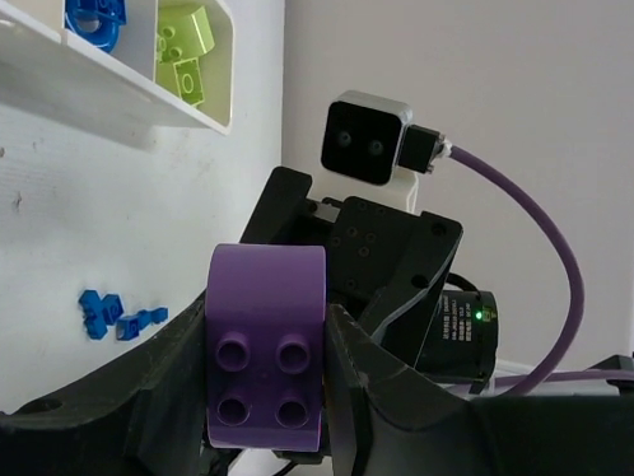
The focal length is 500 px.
### Is the camera closer to the point at (54, 91) than to the point at (597, 253)? Answer yes or no.
Yes

### The point at (217, 241) — depth, in centimeters? Number only.
53.7

### Which is the more distant of the point at (462, 337) and the point at (18, 144)?
point at (462, 337)

### What's the z-distance of the point at (134, 421) from the camera, in centimeters? Number only.
6.8

### The point at (176, 153) is less than 26 cm from camera, true? Answer yes or no.
No

### Give me the direct distance from the point at (134, 421) to the point at (176, 153). Give it in centimeters. Number only.
39.5

